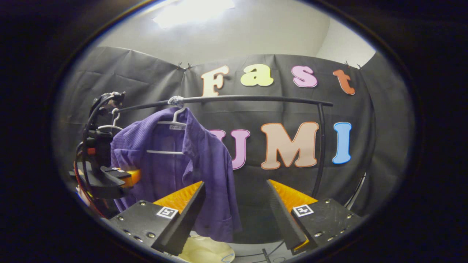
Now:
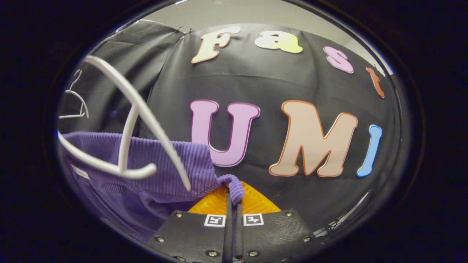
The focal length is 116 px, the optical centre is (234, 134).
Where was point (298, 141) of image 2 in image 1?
[274, 147]
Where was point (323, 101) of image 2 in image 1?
[289, 118]
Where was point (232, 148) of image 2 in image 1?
[237, 157]
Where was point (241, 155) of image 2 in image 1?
[243, 160]
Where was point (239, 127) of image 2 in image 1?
[239, 144]
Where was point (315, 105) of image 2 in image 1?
[282, 123]
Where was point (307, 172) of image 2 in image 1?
[287, 165]
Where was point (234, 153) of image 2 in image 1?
[239, 160]
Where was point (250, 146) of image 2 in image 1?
[248, 154]
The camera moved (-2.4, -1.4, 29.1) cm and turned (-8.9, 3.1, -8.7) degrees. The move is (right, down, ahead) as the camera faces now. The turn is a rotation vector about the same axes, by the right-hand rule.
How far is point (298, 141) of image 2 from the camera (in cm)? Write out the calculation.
In image 1: (274, 147)
Lens distortion: too large to triangulate
Depth ≈ 33.6 cm
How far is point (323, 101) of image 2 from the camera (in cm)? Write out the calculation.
In image 1: (289, 118)
Lens distortion: too large to triangulate
Depth ≈ 31.5 cm
